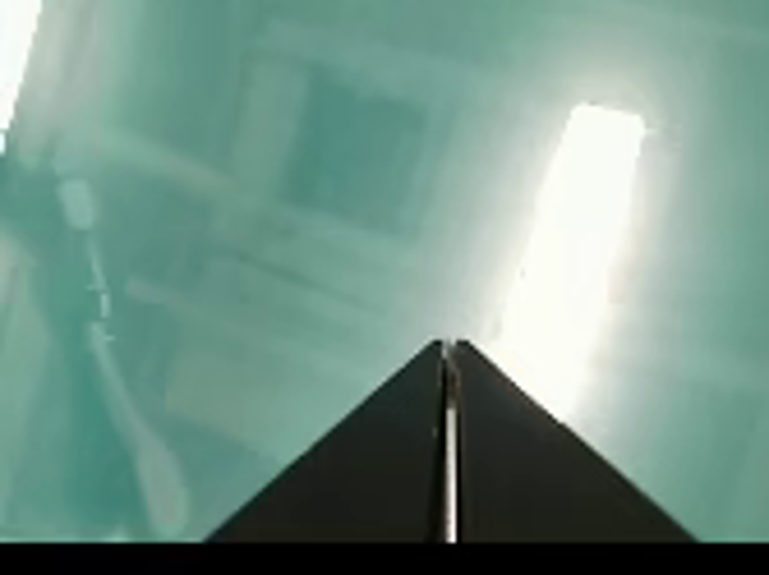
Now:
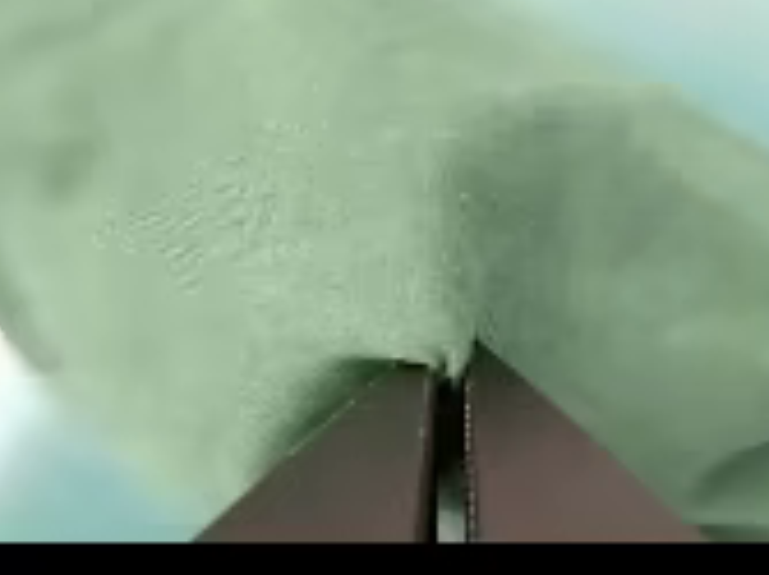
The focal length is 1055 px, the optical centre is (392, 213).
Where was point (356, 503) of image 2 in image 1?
on the gripper
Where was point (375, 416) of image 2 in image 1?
on the gripper
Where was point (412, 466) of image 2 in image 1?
on the gripper
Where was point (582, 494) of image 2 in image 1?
on the gripper
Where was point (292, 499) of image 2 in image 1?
on the gripper
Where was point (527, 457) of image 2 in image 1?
on the gripper
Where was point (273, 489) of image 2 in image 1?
on the gripper
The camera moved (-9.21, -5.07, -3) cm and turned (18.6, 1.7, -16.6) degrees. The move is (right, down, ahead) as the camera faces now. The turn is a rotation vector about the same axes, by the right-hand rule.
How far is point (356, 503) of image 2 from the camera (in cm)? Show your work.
In image 1: it moves with the camera, so can't triangulate
Depth by eye ≈ 11.1 cm
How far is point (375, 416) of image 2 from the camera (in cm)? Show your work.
In image 1: it moves with the camera, so can't triangulate
Depth by eye ≈ 13.6 cm
